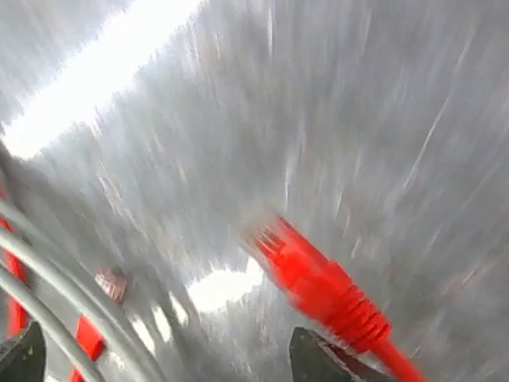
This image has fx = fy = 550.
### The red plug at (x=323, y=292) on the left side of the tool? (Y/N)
N.

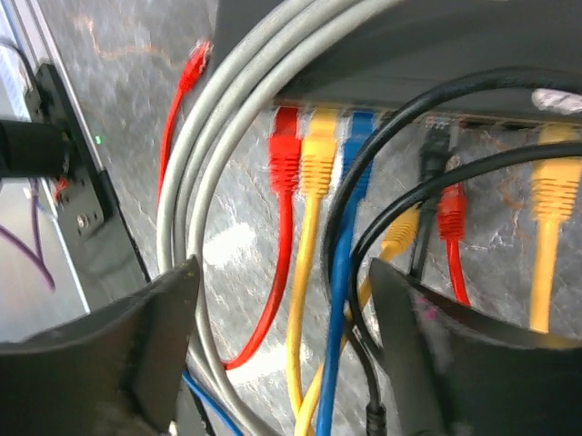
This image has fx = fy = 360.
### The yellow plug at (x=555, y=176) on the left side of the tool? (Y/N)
N.

